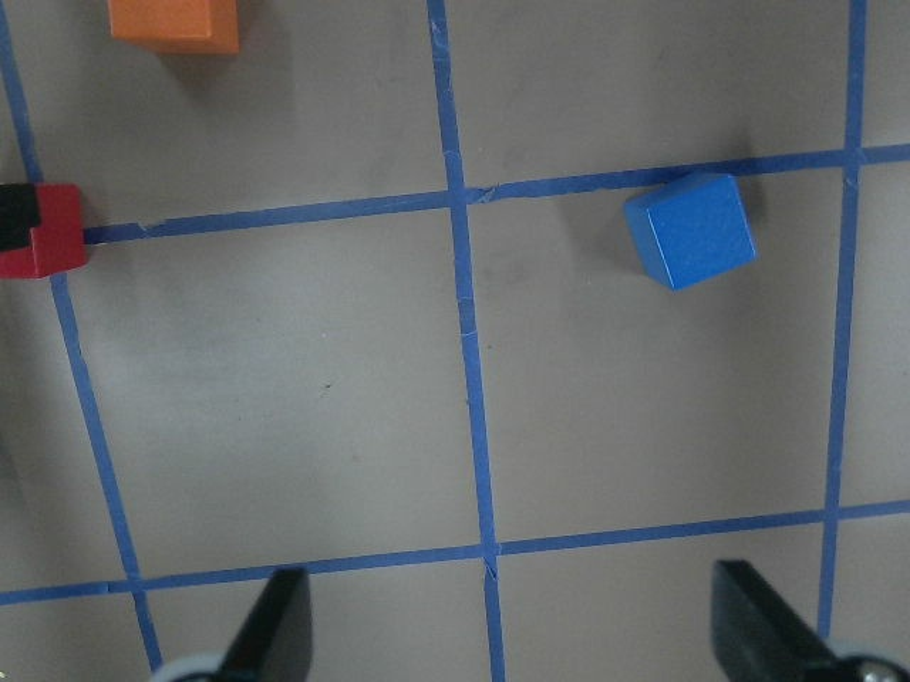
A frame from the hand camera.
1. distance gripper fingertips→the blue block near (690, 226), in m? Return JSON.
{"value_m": 0.252}
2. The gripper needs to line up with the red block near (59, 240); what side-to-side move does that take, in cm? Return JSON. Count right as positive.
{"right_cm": -23.7}
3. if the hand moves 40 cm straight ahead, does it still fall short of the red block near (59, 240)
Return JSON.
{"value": false}
